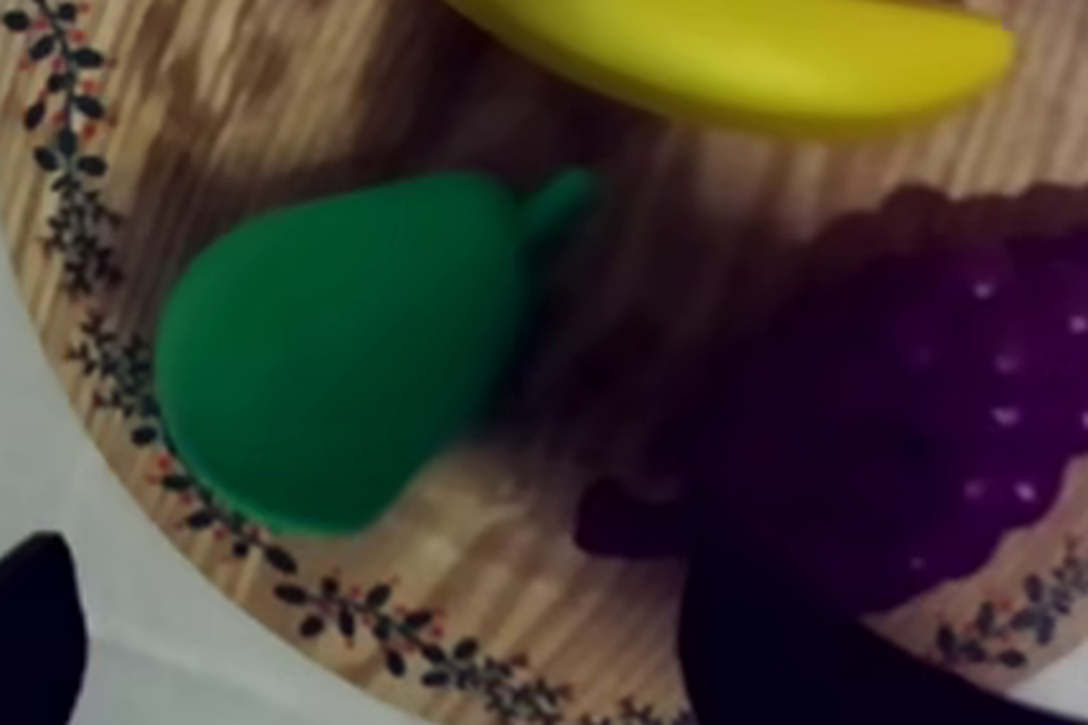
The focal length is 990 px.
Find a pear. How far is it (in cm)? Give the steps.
Location: (341, 351)
Endpoints: (195, 475), (495, 184)
Size in pixels = sqrt((495 - 195)^2 + (475 - 184)^2) = 418 px
Actual size: about 7.8 cm
Depth = focal length * actual size / size in pixels = 990 * 7.8 / 418 = 18.5 cm
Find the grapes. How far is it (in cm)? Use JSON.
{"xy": [987, 376], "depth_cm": 14.4}
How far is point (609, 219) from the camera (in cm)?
19.8
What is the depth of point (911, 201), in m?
0.181
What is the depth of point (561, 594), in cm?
22.4
